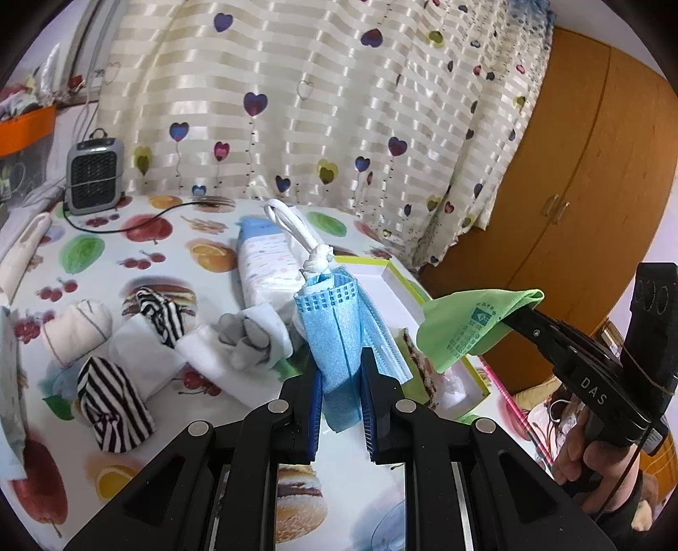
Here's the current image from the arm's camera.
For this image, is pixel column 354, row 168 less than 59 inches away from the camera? yes
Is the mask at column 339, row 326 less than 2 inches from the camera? no
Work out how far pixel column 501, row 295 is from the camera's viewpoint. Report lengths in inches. The distance between the lens and pixel column 501, row 295 is 6.0 inches.
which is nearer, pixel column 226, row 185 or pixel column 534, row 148 Between pixel column 534, row 148 and pixel column 226, row 185, the nearer to the camera turns out to be pixel column 226, row 185.
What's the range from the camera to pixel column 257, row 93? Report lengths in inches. In this image, the depth of pixel column 257, row 93 is roughly 18.9 inches.
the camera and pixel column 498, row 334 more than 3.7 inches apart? yes
